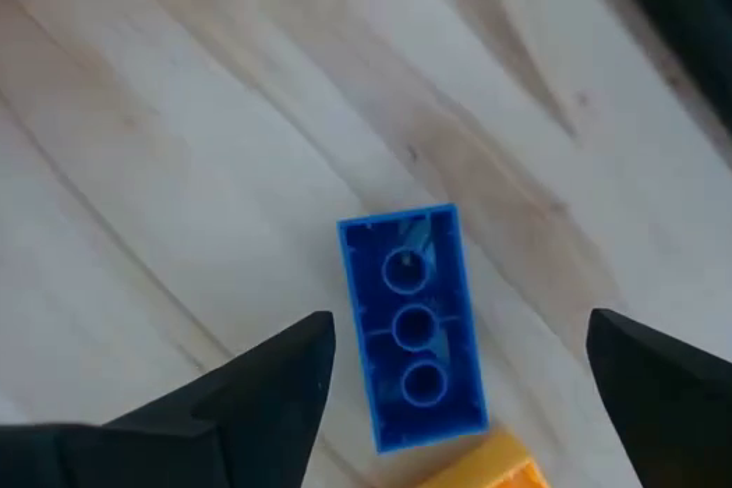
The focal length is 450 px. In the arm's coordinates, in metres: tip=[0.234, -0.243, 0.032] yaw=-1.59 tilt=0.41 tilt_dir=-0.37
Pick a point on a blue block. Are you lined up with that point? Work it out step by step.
Blue block: pixel (413, 328)
Spot straight below the gripper: (450, 322)
Error right in the image ~ -0.011 m
Error up in the image ~ -0.002 m
Image right, in the arm's axes = (cos(yaw), sin(yaw)) = (cos(-1.59), sin(-1.59)) = (-0.019, -1.000)
Image up, in the arm's axes = (-sin(yaw), cos(yaw)) = (1.000, -0.019)
Move = error right * image right + error up * image up = -0.011 * (-0.019, -1.000) + (-0.002) * (1.000, -0.019) = (-0.002, 0.011) m
Goal = tip + move = (0.234, -0.243) + (-0.002, 0.011) = (0.232, -0.232) m
Length of the move = sqrt((-0.002)**2 + 0.011**2) = 0.011 m
Lined up (within 0.02 m)? 0.011 < 0.02, so yes
